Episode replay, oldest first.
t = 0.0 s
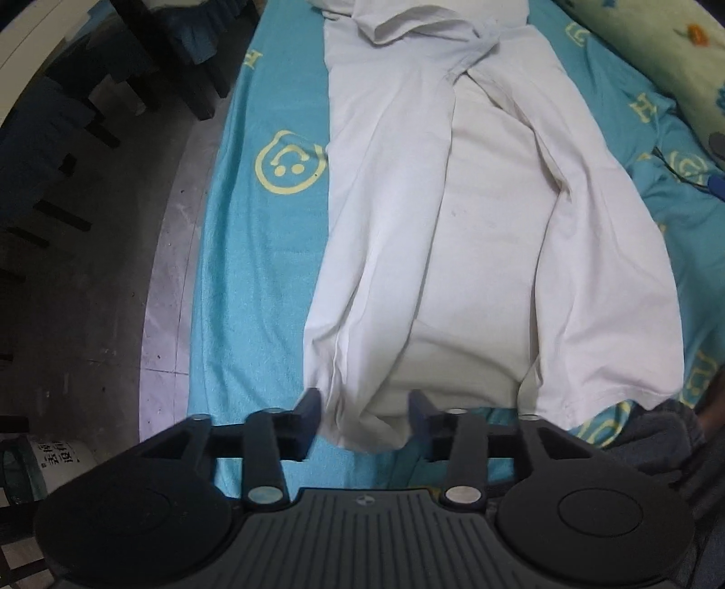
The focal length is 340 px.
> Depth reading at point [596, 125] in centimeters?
around 25.3 cm
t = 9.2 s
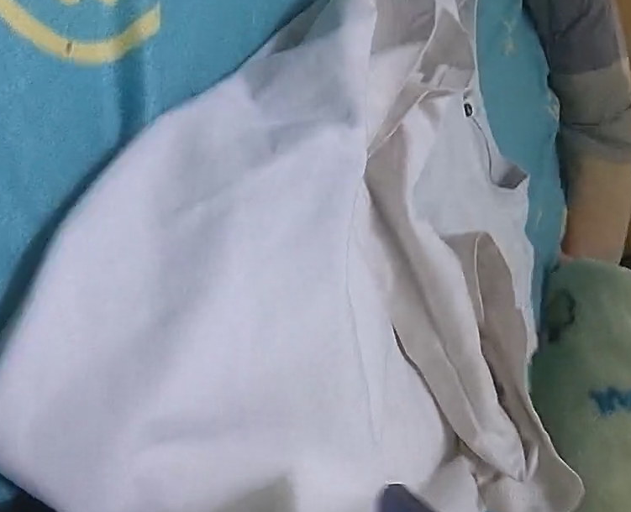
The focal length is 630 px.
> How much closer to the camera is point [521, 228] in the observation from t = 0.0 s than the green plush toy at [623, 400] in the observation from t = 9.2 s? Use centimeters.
31.3 cm
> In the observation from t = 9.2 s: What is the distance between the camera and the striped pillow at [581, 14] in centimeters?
around 77.4 cm
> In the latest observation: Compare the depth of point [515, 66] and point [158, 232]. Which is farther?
point [515, 66]
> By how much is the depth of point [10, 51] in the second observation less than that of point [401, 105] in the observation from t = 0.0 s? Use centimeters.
14.4 cm
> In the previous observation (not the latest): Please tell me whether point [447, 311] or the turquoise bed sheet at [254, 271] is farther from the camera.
the turquoise bed sheet at [254, 271]
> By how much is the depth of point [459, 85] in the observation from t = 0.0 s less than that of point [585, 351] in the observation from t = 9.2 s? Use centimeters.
31.5 cm
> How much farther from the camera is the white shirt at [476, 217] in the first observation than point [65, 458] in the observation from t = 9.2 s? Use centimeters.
13.3 cm
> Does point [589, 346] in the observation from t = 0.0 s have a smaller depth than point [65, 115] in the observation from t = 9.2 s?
no
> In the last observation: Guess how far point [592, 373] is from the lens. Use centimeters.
around 58.4 cm
